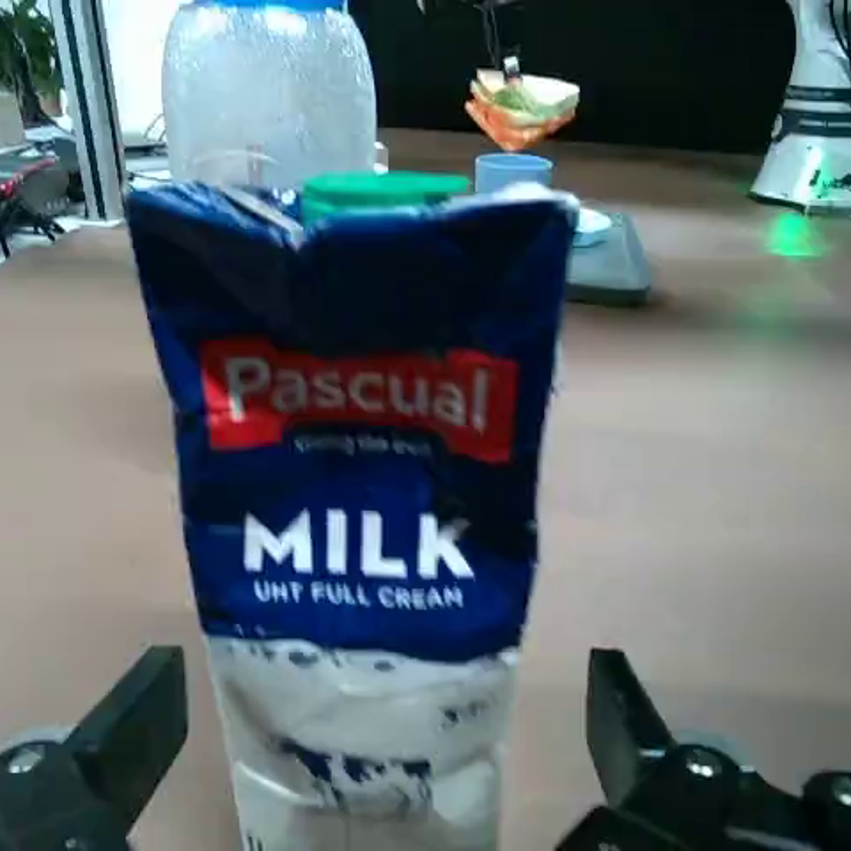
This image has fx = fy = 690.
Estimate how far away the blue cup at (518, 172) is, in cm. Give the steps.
True span: about 7.5 cm
Edge pixels: (476, 172), (552, 172)
Span in pixels = 552 - 476 = 76 px
Depth = focal length * true span / span in pixels = 690 * 7.5 / 76 = 68.1 cm
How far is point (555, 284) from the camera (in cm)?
10.1
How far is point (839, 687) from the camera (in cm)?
27.7
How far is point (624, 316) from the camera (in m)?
0.64
